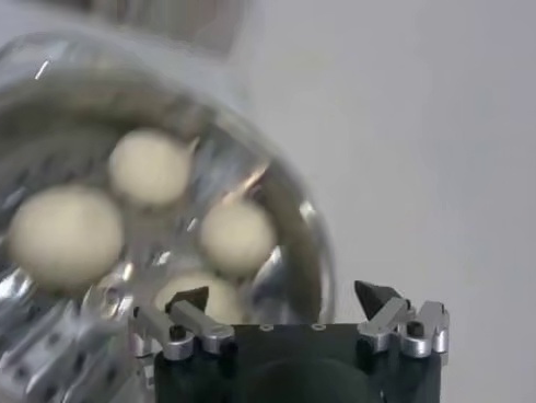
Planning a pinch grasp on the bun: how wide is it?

78 millimetres

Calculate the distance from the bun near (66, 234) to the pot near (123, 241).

52 millimetres

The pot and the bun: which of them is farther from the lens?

the pot

